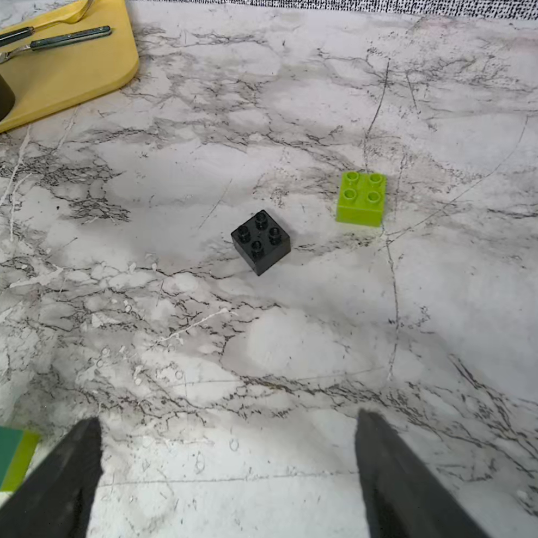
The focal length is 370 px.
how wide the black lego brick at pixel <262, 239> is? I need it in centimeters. Just about 3.4 cm.
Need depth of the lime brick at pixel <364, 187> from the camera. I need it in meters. The depth is 0.272 m.
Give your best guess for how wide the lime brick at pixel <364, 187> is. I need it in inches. Just about 1.2 in.
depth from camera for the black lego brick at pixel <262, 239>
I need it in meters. It's about 0.268 m away.
